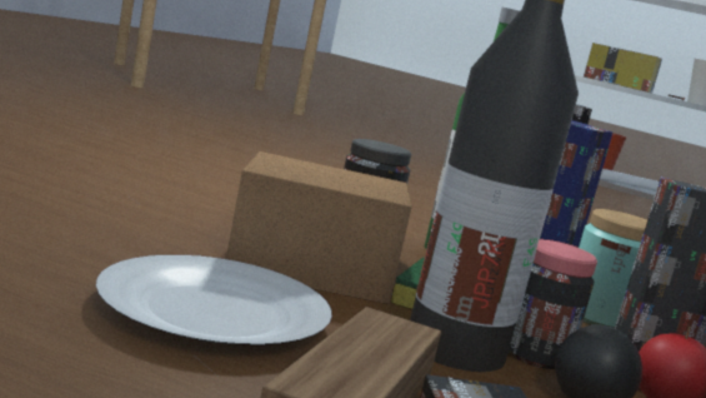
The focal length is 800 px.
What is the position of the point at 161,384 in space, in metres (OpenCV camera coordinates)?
(-0.121, 0.118, 0.520)

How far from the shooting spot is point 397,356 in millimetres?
540

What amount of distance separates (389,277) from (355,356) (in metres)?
0.23

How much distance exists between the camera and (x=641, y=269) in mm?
685

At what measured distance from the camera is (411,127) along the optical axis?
2.27m

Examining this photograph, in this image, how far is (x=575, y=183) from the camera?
0.90 metres

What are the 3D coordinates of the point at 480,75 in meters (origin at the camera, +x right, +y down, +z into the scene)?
(0.098, -0.094, 0.612)

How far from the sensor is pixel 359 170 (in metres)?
0.87

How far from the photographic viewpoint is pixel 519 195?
60.9 cm

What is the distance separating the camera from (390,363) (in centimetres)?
52.5

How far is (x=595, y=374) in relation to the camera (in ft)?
1.90

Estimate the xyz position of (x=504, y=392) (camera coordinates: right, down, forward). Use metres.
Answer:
(0.104, 0.133, 0.546)

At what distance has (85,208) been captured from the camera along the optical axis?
859mm
